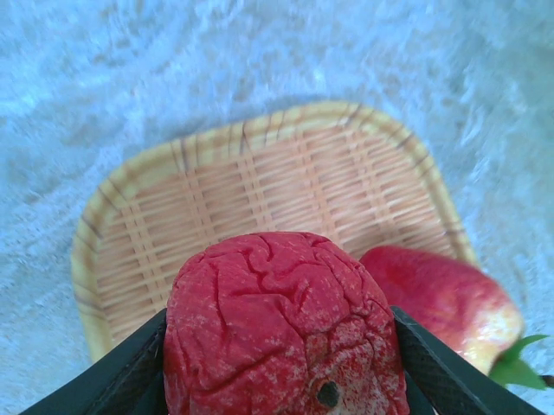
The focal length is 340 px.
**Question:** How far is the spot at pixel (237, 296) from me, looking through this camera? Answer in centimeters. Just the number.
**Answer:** 7.6

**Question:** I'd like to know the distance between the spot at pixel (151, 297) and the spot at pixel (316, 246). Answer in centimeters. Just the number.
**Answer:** 11.1

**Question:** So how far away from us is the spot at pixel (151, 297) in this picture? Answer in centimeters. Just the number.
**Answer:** 16.9

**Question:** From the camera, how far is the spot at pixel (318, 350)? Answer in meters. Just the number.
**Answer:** 0.071

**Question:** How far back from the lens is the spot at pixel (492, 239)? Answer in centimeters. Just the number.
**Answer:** 21.2

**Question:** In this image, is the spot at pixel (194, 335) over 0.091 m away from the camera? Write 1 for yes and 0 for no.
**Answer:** 0

